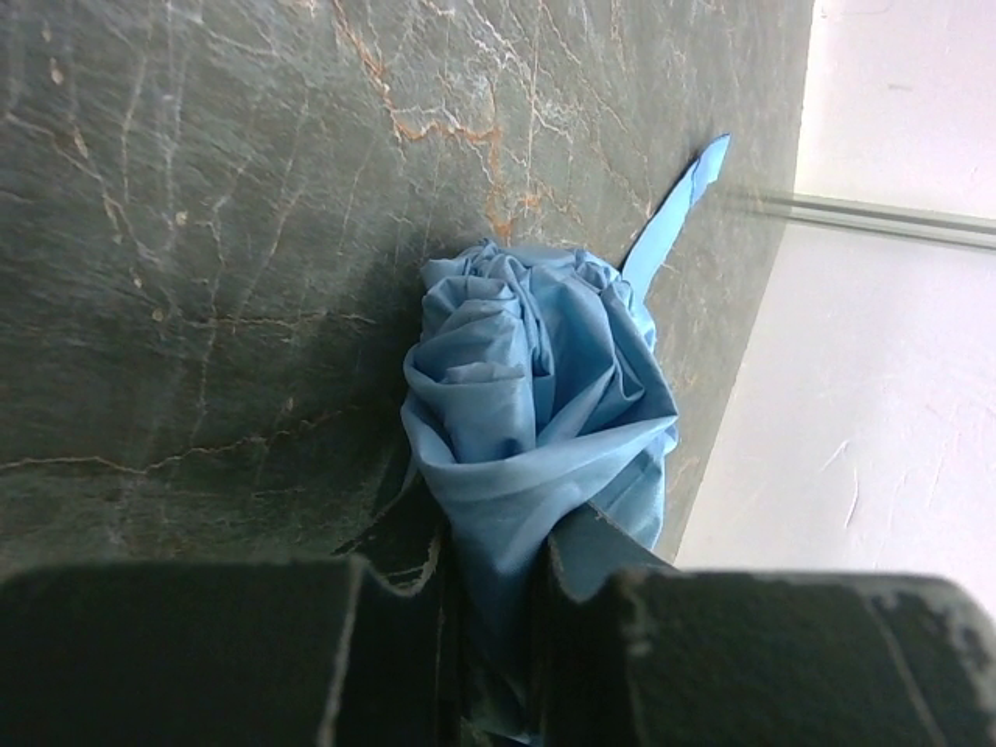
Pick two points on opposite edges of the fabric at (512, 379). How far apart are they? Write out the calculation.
True span ≈ 5.3 cm
Endpoints: (405, 361), (675, 408)
Apparent span = sqrt((675 - 405)^2 + (408 - 361)^2) = 274 px
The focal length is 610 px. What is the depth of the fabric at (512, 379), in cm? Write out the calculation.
Depth = focal length * true span / apparent span = 610 * 5.3 / 274 = 11.8 cm
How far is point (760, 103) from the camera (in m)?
0.431
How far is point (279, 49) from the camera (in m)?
0.096
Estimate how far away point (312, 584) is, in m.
0.035
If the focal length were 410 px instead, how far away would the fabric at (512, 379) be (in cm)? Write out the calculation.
Depth = focal length * true span / apparent span = 410 * 5.3 / 274 = 7.9 cm
